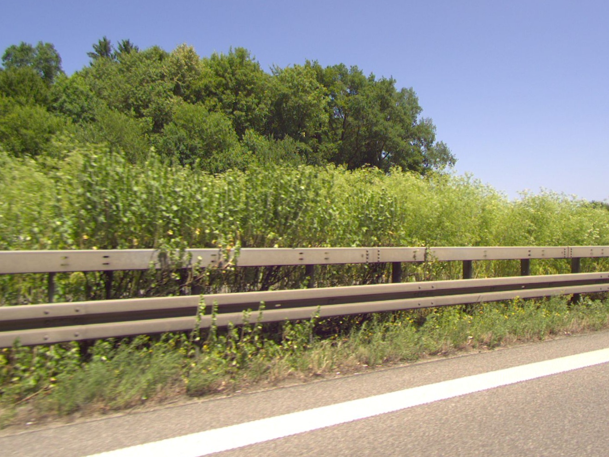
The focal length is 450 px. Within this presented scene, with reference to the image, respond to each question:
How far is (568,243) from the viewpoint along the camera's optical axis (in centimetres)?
755

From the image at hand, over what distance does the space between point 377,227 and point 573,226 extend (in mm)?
4727

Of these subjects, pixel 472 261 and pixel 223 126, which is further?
pixel 223 126

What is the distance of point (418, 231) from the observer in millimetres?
6771

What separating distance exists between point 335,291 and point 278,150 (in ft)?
114

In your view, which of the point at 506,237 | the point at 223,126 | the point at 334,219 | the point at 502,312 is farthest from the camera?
the point at 223,126

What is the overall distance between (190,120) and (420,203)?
29.6m

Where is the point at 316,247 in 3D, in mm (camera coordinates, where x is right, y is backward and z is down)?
(134, -5125, 205)

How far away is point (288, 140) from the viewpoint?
40.2m

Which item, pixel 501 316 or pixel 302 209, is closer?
pixel 302 209

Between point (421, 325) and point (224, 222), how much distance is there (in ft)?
8.36

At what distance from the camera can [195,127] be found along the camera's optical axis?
32.5m

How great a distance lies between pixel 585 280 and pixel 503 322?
265cm

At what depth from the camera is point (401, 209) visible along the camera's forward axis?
19.7ft

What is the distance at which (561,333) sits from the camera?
6.18 meters

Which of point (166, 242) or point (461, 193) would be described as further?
point (461, 193)

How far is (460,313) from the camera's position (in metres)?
5.88

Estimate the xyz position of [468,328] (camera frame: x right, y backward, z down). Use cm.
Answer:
(201, -559, 117)

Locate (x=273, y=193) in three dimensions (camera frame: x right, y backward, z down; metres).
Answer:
(-0.34, -4.88, -0.37)

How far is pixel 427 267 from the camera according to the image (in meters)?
7.01

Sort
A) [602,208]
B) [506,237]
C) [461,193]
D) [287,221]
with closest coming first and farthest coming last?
1. [287,221]
2. [461,193]
3. [506,237]
4. [602,208]

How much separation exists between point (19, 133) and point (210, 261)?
31.8 m

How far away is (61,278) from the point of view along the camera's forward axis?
4762mm
